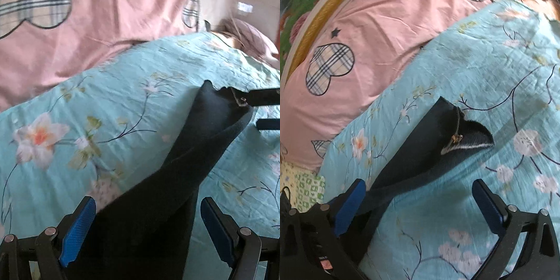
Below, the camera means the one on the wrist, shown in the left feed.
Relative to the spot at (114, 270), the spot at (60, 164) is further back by 97 mm.
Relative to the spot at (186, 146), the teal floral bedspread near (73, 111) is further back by 73 mm.
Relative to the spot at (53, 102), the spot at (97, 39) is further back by 51 mm.
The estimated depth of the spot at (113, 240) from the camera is 129 mm.
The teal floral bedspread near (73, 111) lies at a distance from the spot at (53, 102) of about 60 mm.
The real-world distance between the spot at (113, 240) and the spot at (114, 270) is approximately 33 mm.
